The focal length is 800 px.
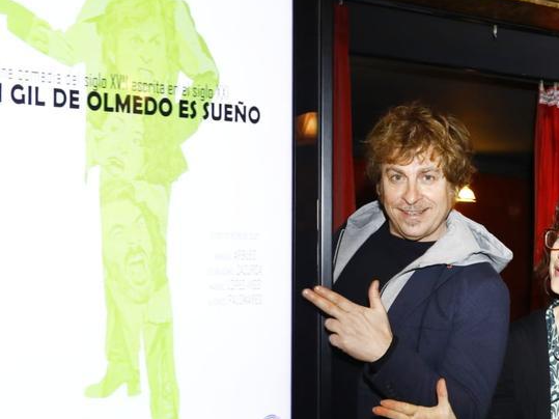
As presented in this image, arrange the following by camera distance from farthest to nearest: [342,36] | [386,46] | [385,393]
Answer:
[386,46] → [342,36] → [385,393]

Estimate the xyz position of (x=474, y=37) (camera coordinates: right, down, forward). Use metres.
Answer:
(1.13, -1.00, 4.59)

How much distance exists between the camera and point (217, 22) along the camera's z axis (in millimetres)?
1389

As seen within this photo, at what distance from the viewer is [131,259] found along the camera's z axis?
131cm

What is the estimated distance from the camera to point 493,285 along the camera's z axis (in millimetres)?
1759

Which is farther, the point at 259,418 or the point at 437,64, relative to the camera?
the point at 437,64

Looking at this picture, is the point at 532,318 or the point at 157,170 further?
the point at 532,318

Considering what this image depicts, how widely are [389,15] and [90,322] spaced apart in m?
3.21

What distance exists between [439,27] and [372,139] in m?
2.62

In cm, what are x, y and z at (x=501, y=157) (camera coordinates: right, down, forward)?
(211, -51, 749)

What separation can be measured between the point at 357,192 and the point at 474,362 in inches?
197

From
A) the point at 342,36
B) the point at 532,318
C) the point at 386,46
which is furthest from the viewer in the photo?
the point at 386,46

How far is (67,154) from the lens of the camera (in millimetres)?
1284

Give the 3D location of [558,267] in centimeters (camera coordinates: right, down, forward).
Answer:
(67, 14, 185)

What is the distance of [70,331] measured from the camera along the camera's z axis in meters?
1.28

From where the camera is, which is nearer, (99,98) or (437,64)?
(99,98)

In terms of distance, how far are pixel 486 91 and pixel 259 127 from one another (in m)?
5.04

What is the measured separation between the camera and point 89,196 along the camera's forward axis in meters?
1.29

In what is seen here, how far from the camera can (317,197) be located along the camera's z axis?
1398 millimetres

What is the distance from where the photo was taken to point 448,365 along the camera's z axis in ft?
5.58

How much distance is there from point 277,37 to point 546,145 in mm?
4632

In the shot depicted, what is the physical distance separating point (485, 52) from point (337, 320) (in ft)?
12.5

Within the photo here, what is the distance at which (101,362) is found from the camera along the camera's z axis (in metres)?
1.30
